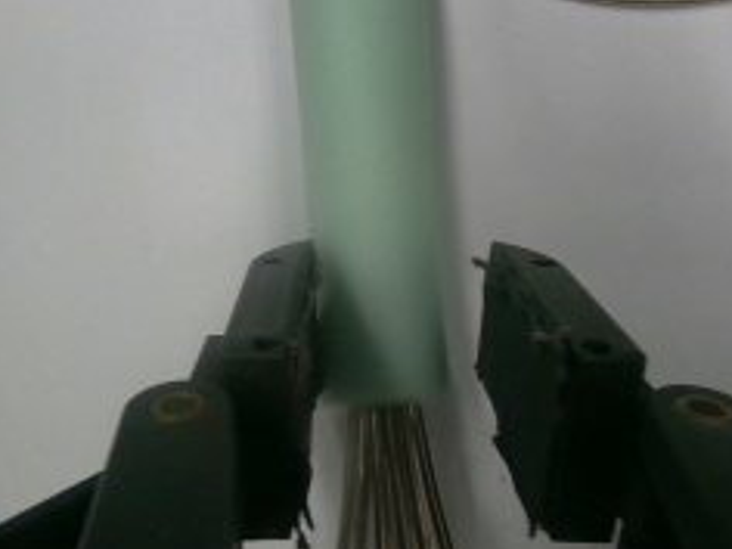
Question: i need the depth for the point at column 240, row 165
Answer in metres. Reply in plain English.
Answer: In this image, the depth of the point at column 240, row 165 is roughly 0.132 m.

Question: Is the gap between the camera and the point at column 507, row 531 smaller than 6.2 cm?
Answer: no

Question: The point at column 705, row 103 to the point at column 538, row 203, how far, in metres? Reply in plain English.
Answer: The point at column 705, row 103 and the point at column 538, row 203 are 0.039 m apart.

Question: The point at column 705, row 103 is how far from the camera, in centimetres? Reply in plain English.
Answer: The z-distance from the camera to the point at column 705, row 103 is 13.5 cm.

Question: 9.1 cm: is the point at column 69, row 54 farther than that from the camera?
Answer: yes

